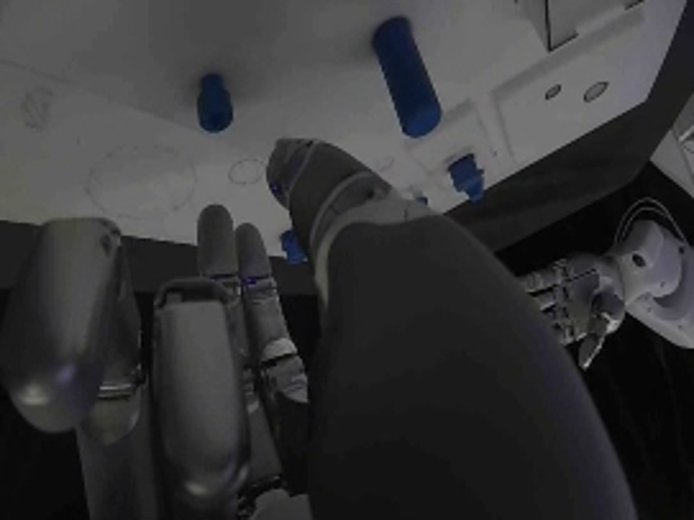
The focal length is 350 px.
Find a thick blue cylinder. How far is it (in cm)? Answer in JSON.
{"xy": [395, 44], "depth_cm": 11.7}
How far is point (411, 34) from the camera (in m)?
0.120
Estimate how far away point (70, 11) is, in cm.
6.7
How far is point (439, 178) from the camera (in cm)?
28.1
